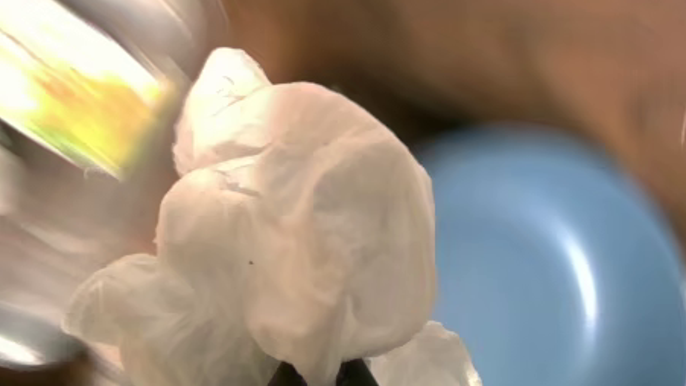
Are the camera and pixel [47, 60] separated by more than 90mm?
yes
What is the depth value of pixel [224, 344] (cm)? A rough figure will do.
about 9cm
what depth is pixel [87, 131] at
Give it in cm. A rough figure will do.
about 21cm
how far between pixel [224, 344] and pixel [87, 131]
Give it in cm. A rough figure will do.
about 16cm
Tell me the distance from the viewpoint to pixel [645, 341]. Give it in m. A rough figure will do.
about 0.27m
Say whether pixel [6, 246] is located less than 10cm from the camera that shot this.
no
